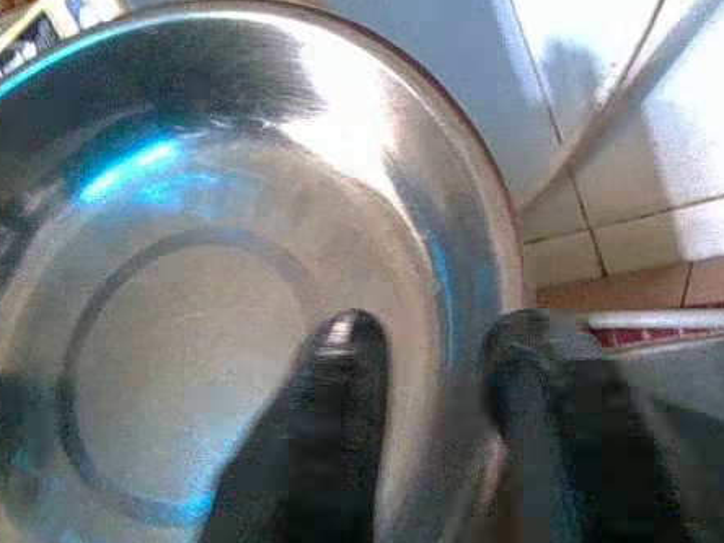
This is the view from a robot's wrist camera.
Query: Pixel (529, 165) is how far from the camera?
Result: about 439 millimeters
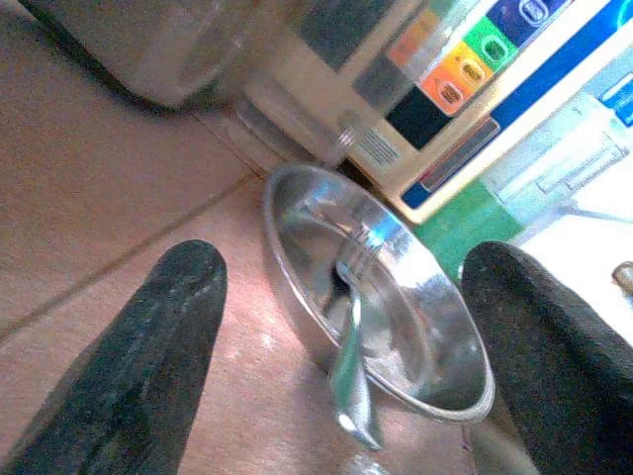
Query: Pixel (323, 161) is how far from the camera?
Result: about 285 millimeters
